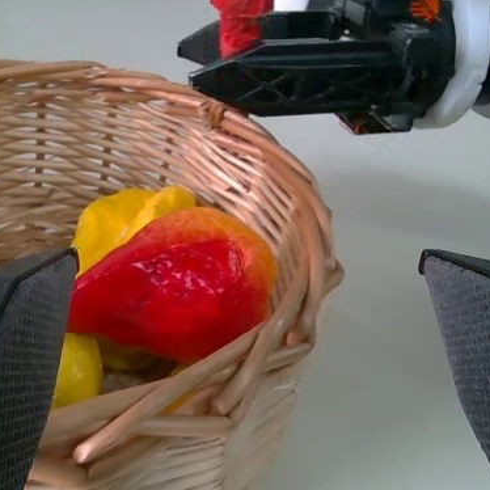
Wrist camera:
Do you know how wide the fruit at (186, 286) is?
0.056 m

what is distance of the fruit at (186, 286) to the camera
0.162 m

